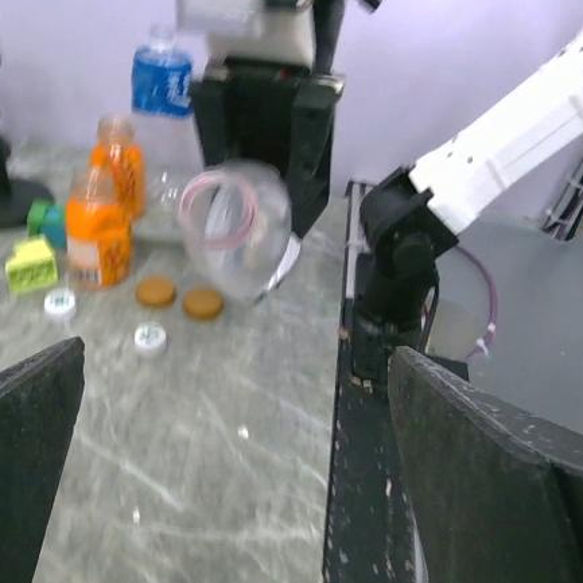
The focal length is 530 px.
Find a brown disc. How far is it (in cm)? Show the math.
Position in the image: (202, 303)
Edge pixels: (183, 303), (222, 303)
Size in the image = 222 - 183 = 39 px
Real size ≈ 3.9 cm
Depth = focal length × real size / size in the image = 530 × 3.9 / 39 = 53.0 cm
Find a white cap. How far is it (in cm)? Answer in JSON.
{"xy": [148, 338], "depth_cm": 48.6}
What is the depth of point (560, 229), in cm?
72.5
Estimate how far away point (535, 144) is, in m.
0.416
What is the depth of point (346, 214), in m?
0.717
